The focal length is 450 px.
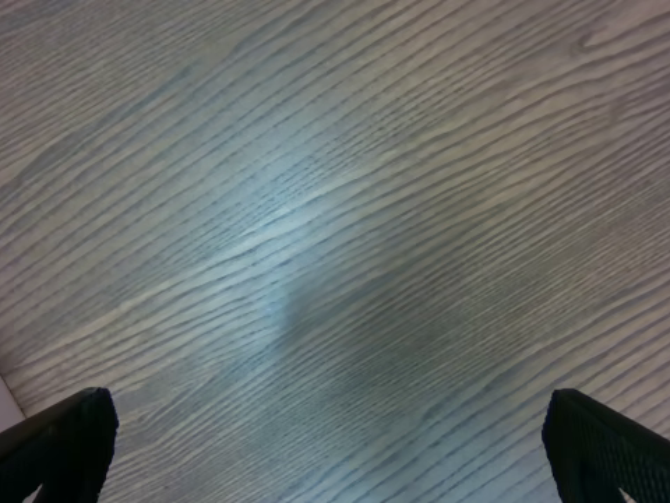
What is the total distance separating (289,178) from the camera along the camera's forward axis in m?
0.307

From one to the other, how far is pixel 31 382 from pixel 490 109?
14.36 inches

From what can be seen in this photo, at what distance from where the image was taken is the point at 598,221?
0.312 metres

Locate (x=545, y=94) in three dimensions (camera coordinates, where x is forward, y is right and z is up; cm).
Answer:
(31.2, 14.4, 10.8)

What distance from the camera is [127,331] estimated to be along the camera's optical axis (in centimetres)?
30.4

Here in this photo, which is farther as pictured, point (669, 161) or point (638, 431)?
point (669, 161)

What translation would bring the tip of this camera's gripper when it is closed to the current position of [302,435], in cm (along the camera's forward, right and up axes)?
(21.1, -1.9, -9.0)

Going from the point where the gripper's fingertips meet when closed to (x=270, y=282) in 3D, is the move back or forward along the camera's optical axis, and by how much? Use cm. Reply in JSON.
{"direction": "forward", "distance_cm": 21.1}

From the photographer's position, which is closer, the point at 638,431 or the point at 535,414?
the point at 638,431

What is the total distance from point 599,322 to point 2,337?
16.07 inches

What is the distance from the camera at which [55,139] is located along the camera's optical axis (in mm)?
303

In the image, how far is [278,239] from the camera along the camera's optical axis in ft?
1.006

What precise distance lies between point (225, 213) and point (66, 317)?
0.130 metres

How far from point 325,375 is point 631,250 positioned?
22.5 centimetres

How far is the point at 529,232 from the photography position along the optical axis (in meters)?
0.311

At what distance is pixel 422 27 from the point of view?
31.0 centimetres

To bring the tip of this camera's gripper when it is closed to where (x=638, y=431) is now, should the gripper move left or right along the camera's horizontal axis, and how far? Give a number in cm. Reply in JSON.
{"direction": "right", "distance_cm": 5.1}

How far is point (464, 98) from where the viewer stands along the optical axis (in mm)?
311

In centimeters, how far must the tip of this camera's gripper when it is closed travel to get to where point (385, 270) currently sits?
21.8

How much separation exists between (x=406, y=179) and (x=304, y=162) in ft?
0.230

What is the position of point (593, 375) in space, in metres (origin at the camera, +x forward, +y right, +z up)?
(0.312, 0.176, -0.084)

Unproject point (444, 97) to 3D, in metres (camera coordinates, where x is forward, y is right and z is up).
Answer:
(0.310, 0.075, 0.105)

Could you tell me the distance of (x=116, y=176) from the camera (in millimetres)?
304

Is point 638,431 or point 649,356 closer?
point 638,431

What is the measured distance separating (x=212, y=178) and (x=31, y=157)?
4.98 inches
